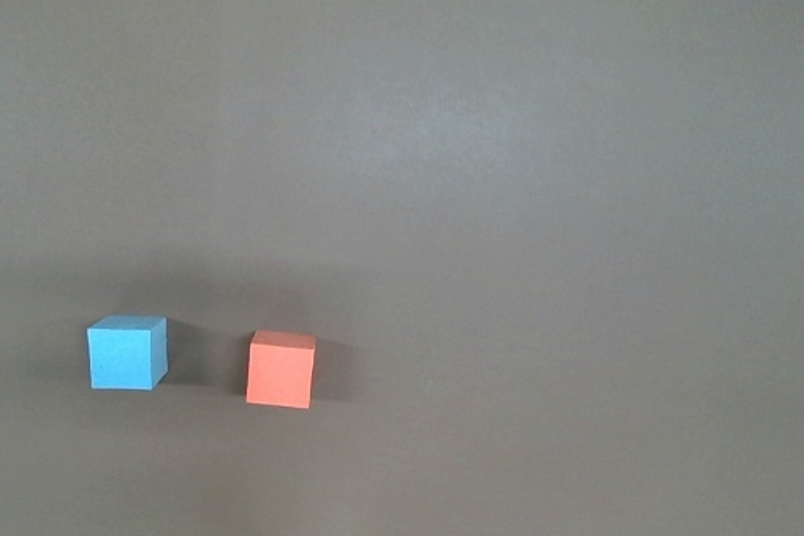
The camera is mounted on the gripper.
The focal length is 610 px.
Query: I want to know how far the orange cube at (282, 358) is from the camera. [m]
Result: 0.586 metres
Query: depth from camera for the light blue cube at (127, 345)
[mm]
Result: 575 millimetres
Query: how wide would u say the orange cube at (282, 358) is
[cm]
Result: 6.1 centimetres
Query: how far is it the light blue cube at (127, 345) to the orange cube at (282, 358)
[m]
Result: 0.146 metres
